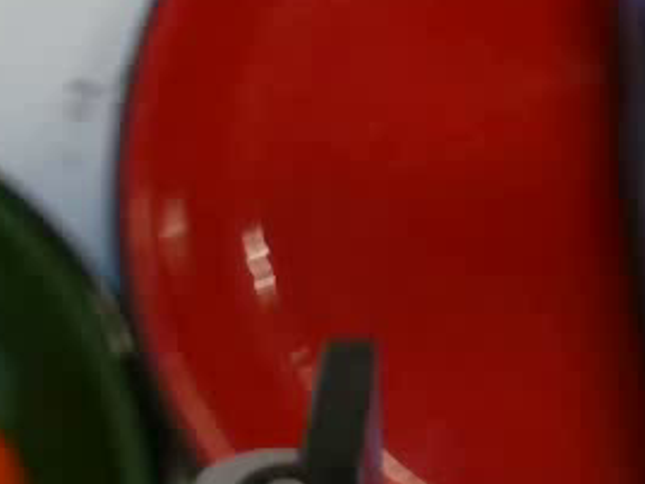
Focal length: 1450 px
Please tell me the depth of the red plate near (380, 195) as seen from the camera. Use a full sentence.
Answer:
The estimated depth of the red plate near (380, 195) from the camera is 34.8 cm.
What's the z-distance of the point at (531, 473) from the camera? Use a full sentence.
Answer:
From the viewpoint of this photo, the point at (531, 473) is 32.3 cm away.
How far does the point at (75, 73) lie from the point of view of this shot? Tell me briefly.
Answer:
The camera depth at the point at (75, 73) is 37.2 cm.
